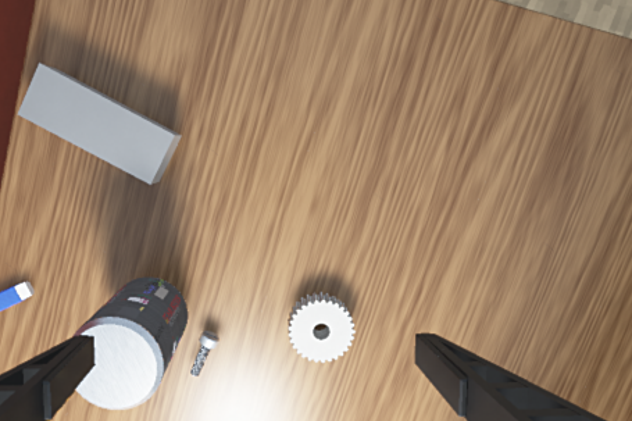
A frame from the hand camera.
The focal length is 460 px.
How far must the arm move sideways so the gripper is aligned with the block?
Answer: left: 13.1 centimeters
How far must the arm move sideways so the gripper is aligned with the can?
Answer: left: 8.8 centimeters
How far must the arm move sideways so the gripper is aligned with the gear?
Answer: right: 6.4 centimeters
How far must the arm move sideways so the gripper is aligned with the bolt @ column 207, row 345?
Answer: left: 4.4 centimeters
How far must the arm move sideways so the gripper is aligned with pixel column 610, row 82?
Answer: right: 30.8 centimeters
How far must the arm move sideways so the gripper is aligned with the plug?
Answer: left: 23.1 centimeters
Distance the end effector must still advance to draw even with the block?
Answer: 25.7 centimeters
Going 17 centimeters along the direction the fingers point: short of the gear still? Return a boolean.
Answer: true
